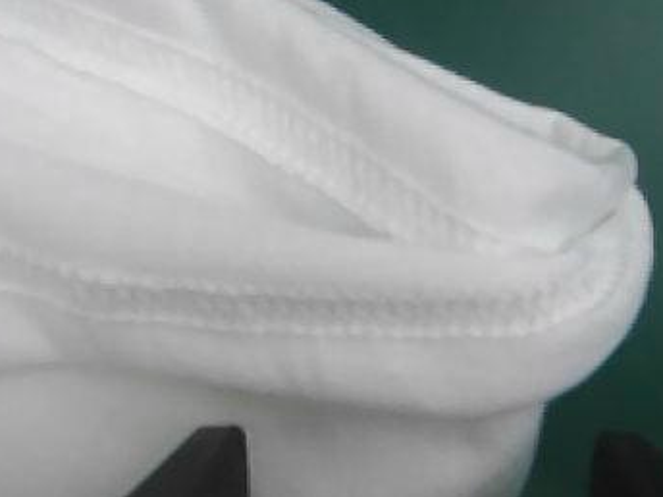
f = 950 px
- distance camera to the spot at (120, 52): 5.2 in
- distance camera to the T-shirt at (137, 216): 5.0 in
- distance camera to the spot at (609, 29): 6.0 in
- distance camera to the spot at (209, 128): 5.2 in
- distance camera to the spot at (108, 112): 5.2 in
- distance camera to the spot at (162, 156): 5.2 in
